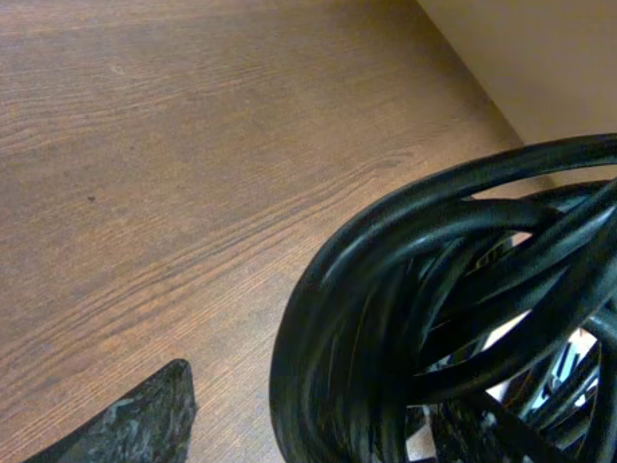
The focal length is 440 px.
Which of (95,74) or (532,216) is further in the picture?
(95,74)

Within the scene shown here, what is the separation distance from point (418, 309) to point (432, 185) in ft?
0.082

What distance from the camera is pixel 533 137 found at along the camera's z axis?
34.02 inches

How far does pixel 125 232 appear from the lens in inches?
14.06

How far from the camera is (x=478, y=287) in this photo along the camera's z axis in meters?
0.086

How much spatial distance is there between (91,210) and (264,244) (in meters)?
0.153

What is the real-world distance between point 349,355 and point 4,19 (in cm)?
45.0

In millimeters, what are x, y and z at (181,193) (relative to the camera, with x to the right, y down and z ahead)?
(-116, -35, 401)

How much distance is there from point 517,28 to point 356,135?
0.481 m

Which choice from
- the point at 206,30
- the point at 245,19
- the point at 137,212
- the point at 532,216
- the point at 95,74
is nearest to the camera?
the point at 532,216

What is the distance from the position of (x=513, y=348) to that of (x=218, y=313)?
0.316 metres

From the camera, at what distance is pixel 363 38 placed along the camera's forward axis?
2.303ft

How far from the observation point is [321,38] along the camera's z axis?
0.636 meters

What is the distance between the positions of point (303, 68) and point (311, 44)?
2.35 inches

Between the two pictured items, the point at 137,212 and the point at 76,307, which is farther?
the point at 137,212

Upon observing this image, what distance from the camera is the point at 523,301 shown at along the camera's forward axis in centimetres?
8.3

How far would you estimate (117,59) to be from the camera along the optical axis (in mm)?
426

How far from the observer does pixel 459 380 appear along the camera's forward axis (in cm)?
8.4

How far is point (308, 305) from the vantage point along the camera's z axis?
87 mm

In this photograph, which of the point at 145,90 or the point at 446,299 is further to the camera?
the point at 145,90

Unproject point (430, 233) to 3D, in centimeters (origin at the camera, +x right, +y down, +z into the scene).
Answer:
(2.3, 0.0, 8.2)

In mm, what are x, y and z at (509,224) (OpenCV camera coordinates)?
(38, -1, 81)

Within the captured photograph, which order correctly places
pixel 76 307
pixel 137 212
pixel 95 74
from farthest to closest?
1. pixel 95 74
2. pixel 137 212
3. pixel 76 307
